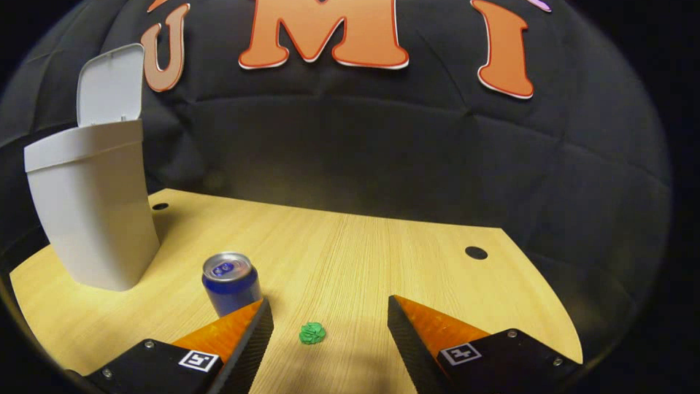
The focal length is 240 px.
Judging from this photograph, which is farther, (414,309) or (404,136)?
(404,136)

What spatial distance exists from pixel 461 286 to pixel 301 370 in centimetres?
30.0

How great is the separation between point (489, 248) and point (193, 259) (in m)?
0.629

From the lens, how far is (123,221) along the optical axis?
0.228 meters

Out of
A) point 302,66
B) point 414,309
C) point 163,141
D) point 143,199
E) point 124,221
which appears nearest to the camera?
point 414,309

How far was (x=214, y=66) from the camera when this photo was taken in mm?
416

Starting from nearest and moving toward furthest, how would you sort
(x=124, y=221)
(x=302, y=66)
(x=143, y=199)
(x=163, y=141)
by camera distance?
(x=124, y=221), (x=143, y=199), (x=302, y=66), (x=163, y=141)

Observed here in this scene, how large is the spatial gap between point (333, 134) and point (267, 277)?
1.146 feet

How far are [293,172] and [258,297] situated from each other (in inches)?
15.19

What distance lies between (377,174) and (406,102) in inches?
7.63

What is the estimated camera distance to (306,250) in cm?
43.0

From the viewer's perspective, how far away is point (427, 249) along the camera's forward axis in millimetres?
466

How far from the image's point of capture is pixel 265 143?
51.5 centimetres

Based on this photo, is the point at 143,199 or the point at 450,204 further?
the point at 450,204

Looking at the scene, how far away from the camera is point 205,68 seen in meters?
0.417

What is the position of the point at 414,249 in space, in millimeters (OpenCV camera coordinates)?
(137, 122, 466)

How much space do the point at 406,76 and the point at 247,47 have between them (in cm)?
35.9

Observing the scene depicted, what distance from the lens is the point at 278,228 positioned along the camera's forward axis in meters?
0.497

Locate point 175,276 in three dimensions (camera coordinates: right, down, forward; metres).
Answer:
(-0.284, 0.153, 0.286)

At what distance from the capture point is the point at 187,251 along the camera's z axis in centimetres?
35.9

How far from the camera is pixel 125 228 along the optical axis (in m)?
0.230

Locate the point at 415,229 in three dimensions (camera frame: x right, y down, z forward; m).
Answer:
(0.162, 0.088, 0.550)

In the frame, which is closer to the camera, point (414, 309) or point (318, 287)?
point (414, 309)
